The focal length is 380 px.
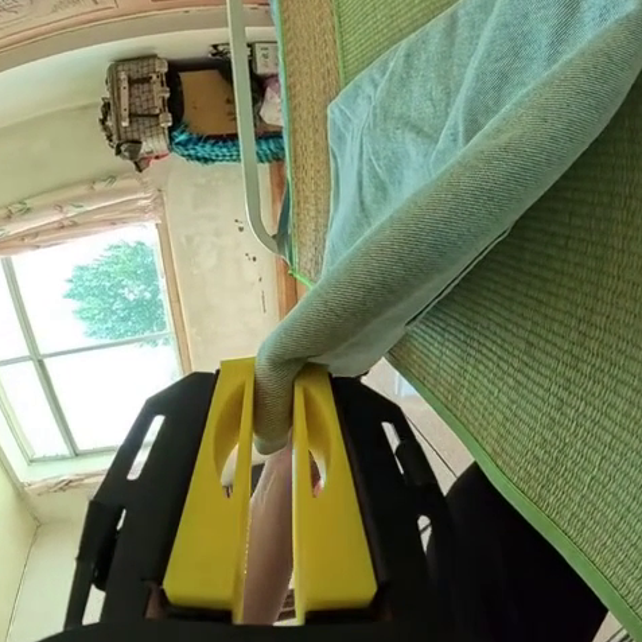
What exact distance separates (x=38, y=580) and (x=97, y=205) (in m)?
3.716

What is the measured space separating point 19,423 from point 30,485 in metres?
0.687

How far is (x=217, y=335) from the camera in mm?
3149

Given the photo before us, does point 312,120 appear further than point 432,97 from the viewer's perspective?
Yes

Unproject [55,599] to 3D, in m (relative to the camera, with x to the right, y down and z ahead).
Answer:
(-2.529, 2.640, 2.405)

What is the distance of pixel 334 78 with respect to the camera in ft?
1.579

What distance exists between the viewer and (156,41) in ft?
4.877

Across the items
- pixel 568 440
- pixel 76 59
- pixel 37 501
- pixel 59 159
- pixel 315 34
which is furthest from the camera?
pixel 37 501

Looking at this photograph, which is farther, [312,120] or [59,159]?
[59,159]

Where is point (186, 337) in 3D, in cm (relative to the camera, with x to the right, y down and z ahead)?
(-114.1, 11.8, 308.2)

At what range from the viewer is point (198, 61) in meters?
1.821

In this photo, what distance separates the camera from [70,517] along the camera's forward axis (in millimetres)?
3278

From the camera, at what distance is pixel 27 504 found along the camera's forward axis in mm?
3078

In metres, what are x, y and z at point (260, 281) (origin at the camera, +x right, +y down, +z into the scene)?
(-0.491, -0.326, 3.073)

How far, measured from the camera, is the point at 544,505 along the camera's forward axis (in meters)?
0.226

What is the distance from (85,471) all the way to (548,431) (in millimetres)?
4171

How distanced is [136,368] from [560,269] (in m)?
3.583

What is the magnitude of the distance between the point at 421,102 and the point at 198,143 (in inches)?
78.61

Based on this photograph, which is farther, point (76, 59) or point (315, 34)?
point (76, 59)

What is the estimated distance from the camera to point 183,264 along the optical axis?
2860mm

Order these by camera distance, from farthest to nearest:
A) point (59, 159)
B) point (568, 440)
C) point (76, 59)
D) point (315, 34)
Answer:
point (59, 159), point (76, 59), point (315, 34), point (568, 440)

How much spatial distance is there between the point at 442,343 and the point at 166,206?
2.773m

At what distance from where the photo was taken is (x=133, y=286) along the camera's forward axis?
2.941 meters
